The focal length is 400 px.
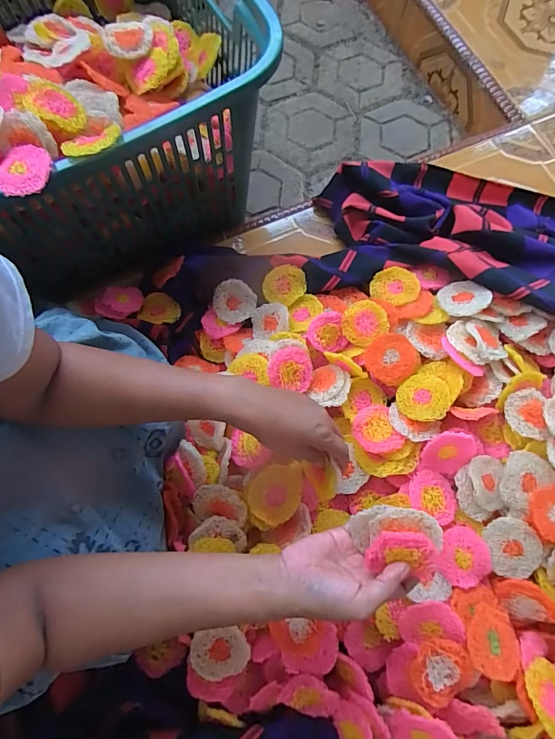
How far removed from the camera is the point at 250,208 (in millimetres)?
768

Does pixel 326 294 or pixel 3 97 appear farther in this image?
pixel 326 294

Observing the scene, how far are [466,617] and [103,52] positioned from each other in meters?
0.82

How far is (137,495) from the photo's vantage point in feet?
1.52

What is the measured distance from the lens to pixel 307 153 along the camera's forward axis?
80.6 cm

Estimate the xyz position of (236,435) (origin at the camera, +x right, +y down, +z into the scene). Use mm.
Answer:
(-52, 84, 517)

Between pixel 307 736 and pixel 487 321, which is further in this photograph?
pixel 487 321

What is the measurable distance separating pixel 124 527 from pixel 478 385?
46.5 centimetres

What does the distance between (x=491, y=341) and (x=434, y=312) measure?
81 mm

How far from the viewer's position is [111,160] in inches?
17.44

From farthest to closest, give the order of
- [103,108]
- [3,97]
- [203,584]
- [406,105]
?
1. [406,105]
2. [103,108]
3. [3,97]
4. [203,584]

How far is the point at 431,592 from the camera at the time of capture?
1.565 feet

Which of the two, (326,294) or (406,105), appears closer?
(326,294)

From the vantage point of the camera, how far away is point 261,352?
0.55 m

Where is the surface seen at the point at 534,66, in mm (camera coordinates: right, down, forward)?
(483, -572, 750)

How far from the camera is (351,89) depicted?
2.784ft

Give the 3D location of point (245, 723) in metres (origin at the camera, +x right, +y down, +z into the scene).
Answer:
(-0.035, 0.382, 0.453)

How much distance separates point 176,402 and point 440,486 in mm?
337

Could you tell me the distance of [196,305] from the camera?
627 millimetres

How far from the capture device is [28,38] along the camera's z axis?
1.788 feet

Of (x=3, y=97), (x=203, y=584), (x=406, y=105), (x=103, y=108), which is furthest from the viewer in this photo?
(x=406, y=105)

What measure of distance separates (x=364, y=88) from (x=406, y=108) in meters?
0.10

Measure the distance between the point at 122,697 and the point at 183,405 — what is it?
36.0 centimetres
